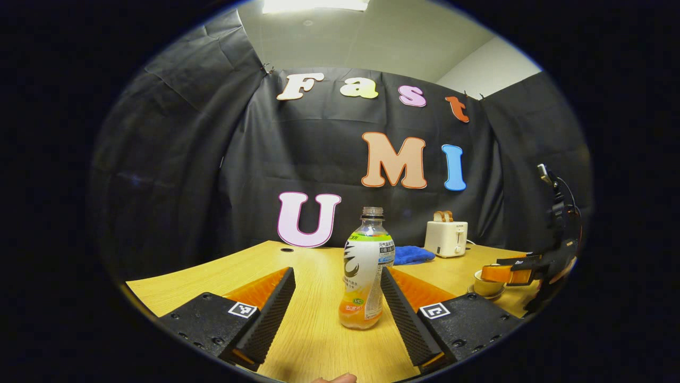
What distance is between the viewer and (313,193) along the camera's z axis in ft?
2.768

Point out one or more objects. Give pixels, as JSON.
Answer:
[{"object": "water bottle", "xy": [367, 268]}, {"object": "teacup", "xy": [486, 285]}]

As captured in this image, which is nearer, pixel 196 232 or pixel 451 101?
pixel 196 232

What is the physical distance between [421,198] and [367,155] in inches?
15.14

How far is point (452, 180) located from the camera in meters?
0.846

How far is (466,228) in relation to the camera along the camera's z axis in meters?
0.568

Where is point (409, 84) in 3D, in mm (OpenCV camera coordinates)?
(520, -920, 924)

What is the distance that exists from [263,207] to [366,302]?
30.41 inches

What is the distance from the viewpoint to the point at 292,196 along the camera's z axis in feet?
2.750

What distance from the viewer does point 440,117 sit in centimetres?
89.1

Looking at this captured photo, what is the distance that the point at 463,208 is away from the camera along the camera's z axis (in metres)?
0.823

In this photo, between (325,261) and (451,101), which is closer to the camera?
(325,261)

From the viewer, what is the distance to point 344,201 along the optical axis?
2.761 feet

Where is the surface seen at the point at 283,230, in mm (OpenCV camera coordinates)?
(-279, 200, 798)

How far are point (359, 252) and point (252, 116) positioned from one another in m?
1.021

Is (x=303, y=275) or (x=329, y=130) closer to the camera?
(x=303, y=275)

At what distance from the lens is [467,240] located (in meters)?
0.799

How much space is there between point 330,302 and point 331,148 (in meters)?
0.775
